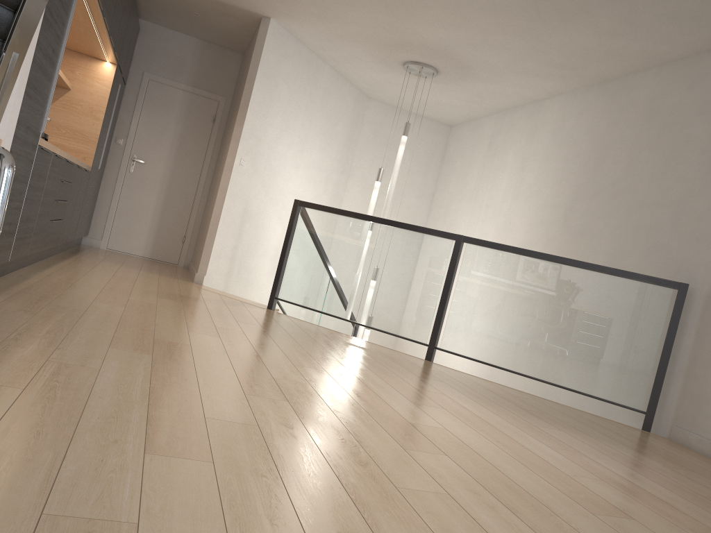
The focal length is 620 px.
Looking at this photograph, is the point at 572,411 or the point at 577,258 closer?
the point at 572,411

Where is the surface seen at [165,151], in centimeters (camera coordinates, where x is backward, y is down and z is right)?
(-734, -137, -226)

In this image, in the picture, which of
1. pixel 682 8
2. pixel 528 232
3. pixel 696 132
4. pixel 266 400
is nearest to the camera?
pixel 266 400

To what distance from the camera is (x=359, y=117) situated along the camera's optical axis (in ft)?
26.0

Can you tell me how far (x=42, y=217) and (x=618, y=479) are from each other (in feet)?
12.5

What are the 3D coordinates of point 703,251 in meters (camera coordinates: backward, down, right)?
(-4.07, -0.10, 2.30)

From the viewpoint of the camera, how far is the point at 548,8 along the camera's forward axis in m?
4.41

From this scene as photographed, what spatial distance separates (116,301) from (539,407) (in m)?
2.74

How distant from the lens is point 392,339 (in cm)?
842

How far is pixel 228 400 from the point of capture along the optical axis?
2.28 metres

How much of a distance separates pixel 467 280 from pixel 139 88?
4738 mm

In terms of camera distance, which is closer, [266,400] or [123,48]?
[266,400]

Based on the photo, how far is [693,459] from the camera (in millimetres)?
3479

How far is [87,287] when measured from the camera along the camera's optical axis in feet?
13.3

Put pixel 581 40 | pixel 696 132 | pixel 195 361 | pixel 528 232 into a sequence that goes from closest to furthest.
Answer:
pixel 195 361 → pixel 696 132 → pixel 581 40 → pixel 528 232

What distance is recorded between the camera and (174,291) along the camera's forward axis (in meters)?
5.03

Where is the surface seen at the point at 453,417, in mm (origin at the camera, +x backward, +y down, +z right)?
(-2964, 727, 473)

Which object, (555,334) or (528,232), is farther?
(528,232)

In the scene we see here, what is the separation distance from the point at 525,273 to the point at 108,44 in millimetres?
3946

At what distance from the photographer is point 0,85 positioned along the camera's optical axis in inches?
45.2

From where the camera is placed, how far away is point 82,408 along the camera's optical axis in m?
1.80

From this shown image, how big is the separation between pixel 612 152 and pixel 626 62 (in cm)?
71

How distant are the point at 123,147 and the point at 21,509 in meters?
6.64
